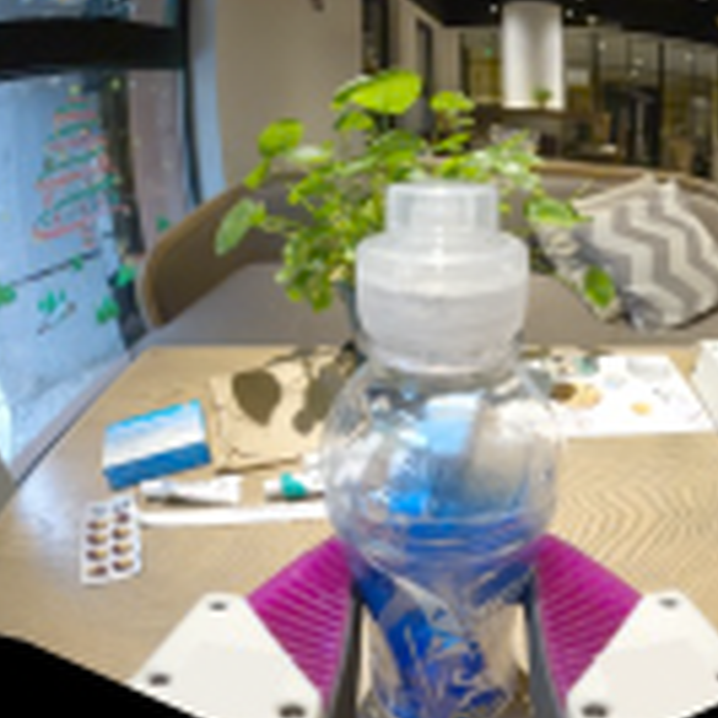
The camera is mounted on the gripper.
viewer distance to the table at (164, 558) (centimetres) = 30.6
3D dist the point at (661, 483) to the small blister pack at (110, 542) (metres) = 0.442
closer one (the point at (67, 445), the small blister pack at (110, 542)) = small blister pack at (110, 542)
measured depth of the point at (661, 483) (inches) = 12.1
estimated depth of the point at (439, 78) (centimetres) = 538.7
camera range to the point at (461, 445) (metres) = 0.091
